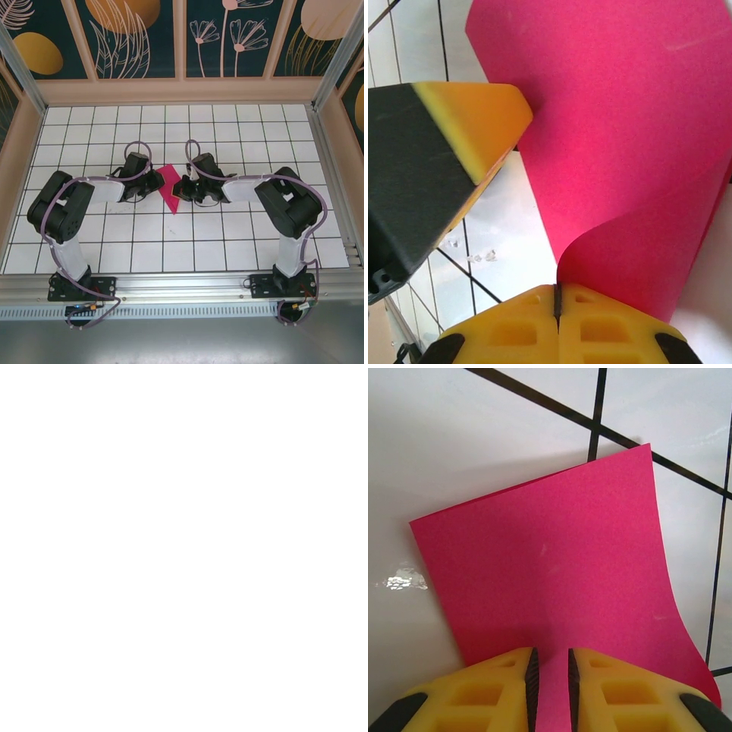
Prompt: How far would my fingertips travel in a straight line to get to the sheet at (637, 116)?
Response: 6.1 centimetres

